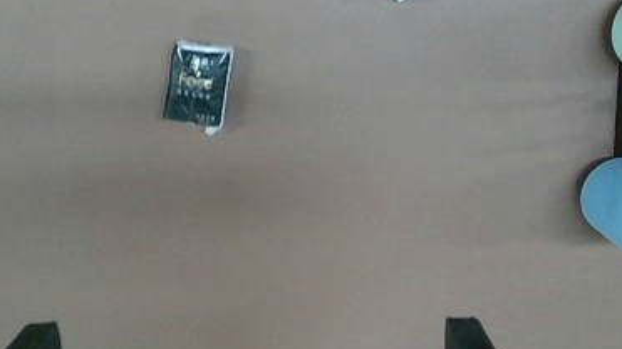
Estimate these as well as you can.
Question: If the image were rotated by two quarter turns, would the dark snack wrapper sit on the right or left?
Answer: Right.

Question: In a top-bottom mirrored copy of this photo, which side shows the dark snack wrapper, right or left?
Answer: Left.

